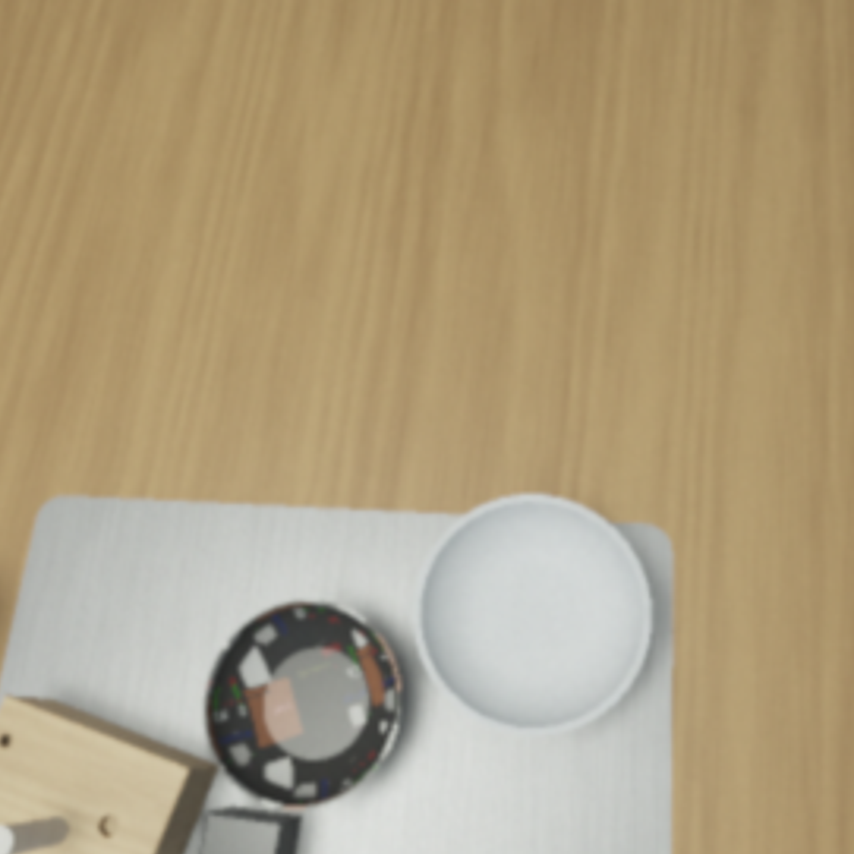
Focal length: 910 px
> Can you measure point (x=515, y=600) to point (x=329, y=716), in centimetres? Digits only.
9.7
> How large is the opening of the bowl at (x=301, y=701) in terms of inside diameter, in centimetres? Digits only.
8.2
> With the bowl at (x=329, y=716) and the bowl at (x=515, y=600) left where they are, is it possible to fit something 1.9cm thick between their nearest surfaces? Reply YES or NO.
NO
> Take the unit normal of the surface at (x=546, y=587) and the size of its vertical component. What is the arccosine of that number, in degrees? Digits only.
0
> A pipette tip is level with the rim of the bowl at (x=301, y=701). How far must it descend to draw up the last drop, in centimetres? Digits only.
2.5
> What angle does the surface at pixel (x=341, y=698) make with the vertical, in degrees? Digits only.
90
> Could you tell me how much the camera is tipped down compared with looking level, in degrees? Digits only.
70
